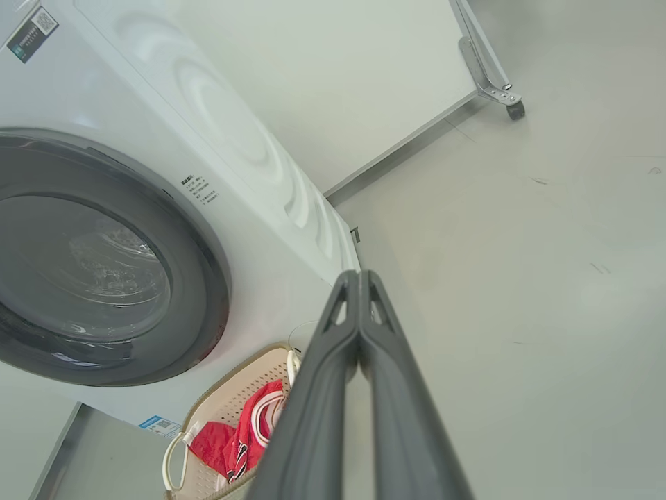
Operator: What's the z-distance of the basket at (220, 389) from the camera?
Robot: The camera is 0.67 m from the basket at (220, 389).
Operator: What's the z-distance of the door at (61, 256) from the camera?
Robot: The camera is 0.58 m from the door at (61, 256).
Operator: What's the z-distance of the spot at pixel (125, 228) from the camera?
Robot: The camera is 0.54 m from the spot at pixel (125, 228).
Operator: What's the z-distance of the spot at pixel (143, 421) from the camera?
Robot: The camera is 0.76 m from the spot at pixel (143, 421).
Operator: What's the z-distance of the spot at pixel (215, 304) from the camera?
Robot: The camera is 0.54 m from the spot at pixel (215, 304).
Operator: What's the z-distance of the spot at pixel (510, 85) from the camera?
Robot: The camera is 1.04 m from the spot at pixel (510, 85).
